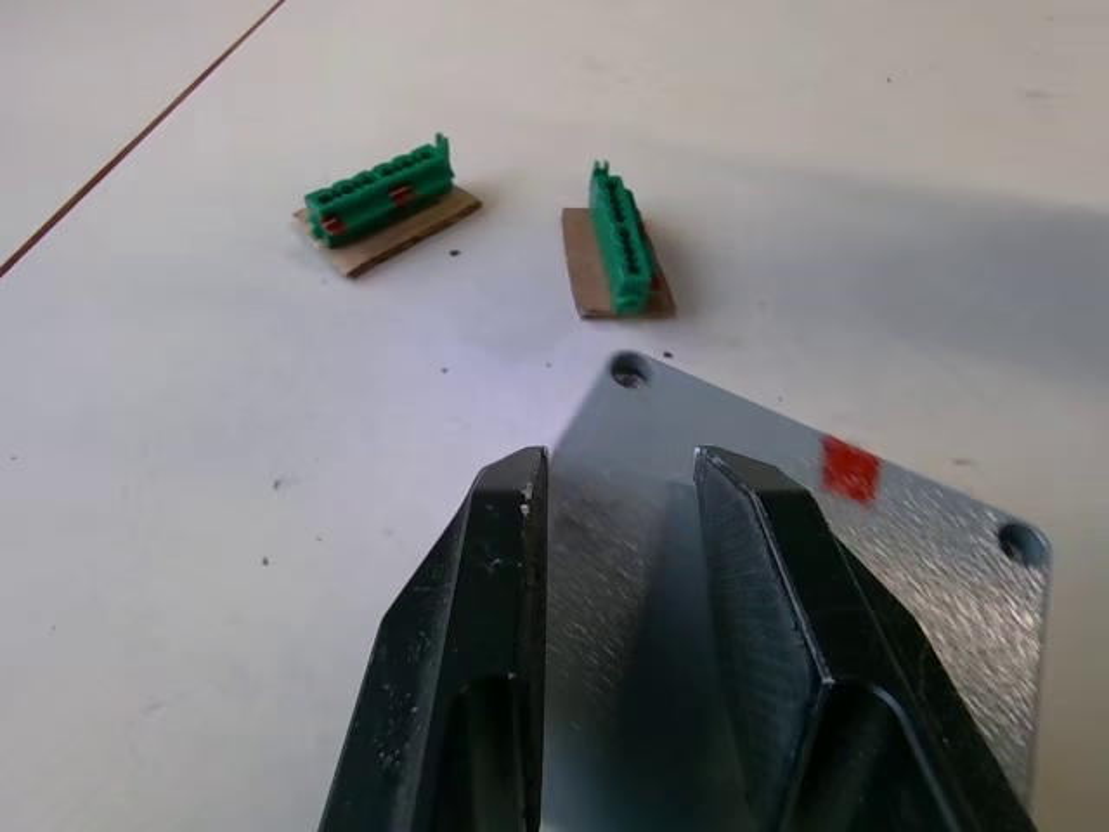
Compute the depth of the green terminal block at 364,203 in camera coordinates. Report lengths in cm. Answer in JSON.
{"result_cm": 18.3}

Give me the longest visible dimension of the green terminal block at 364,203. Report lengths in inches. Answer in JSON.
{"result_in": 1.7}

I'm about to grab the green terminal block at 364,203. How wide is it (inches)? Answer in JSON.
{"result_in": 0.6}

